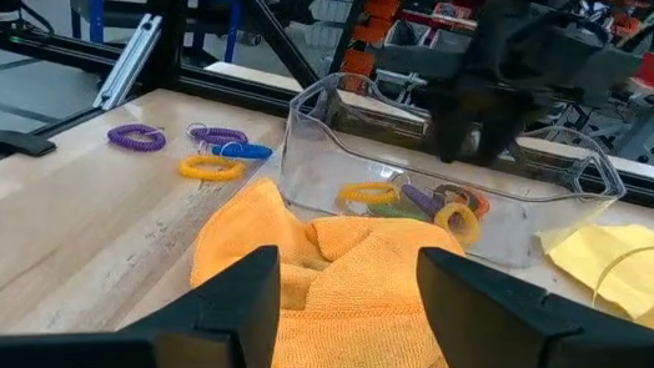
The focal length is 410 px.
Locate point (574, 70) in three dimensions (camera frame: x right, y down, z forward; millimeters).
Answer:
(161, -74, 273)

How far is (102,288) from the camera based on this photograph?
25.0 cm

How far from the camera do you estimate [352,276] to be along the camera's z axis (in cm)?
26.5

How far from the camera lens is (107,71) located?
521mm

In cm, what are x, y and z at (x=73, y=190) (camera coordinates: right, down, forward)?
(-21.3, 0.5, 32.3)

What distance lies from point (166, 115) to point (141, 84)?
0.078m

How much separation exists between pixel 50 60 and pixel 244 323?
619 millimetres

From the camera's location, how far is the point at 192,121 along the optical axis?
0.486 m

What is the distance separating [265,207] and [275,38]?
10.32 inches

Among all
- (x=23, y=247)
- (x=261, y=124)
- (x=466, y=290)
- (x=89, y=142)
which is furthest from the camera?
(x=261, y=124)

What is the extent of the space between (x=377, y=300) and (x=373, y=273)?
0.059 ft

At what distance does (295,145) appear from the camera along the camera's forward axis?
1.105 feet

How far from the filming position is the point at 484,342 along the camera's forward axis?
0.239 ft

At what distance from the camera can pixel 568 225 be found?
0.334 m

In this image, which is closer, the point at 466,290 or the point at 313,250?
the point at 466,290

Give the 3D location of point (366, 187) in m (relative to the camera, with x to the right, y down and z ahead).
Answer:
(0.033, 0.004, 0.346)

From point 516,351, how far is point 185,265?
10.31 inches

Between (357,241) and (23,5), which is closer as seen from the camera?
(357,241)

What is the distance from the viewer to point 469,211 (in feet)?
1.113

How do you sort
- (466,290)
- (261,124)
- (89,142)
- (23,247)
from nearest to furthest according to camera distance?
(466,290), (23,247), (89,142), (261,124)

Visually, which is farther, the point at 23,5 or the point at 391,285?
the point at 23,5

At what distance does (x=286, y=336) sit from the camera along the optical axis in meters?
0.237

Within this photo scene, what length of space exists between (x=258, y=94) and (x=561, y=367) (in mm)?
549
